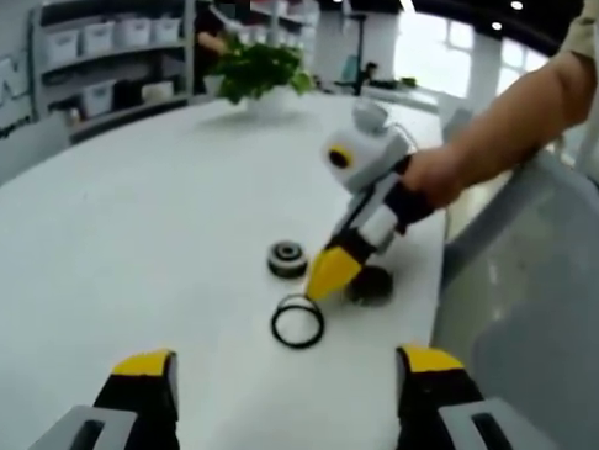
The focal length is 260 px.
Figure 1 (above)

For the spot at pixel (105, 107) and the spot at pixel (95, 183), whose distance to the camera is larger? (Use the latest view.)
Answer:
the spot at pixel (105, 107)
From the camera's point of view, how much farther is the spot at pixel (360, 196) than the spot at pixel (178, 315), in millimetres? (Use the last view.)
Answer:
58 millimeters
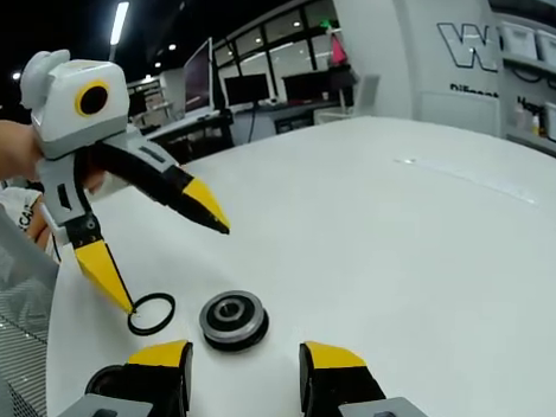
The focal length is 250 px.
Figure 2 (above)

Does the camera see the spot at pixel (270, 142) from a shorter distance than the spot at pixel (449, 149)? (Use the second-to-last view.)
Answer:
nope
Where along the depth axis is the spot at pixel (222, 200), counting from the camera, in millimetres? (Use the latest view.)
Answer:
364 millimeters
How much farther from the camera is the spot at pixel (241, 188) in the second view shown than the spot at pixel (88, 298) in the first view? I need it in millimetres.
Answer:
189 millimeters
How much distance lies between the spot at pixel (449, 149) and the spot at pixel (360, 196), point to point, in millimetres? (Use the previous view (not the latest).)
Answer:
112 millimeters
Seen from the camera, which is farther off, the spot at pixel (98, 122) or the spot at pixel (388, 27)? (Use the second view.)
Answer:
the spot at pixel (388, 27)
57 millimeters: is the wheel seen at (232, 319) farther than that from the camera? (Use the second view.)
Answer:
yep
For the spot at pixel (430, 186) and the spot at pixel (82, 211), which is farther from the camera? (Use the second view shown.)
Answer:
the spot at pixel (430, 186)
